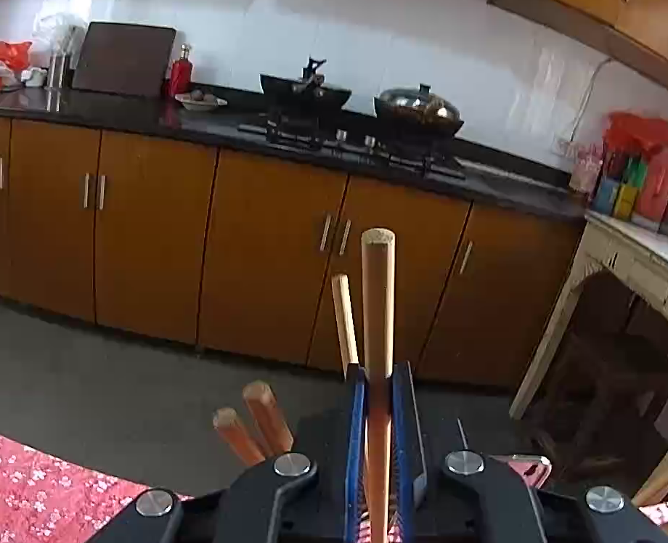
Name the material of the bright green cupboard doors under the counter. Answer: The doors are brown, not green, and look like wood.
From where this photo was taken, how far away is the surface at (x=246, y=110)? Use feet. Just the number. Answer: 5.3
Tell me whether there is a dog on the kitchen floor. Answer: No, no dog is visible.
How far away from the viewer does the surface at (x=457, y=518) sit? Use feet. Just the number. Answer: 0.2
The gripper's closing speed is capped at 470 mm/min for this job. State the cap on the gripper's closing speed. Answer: The closing speed is capped at 470 mm/min.
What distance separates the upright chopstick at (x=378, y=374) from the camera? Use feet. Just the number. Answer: 0.4
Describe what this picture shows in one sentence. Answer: A gripper holds a wooden stick upright in a kitchen with brown cabinets, a dark countertop and two pans on a stove.
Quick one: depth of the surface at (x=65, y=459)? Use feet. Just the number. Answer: 3.1
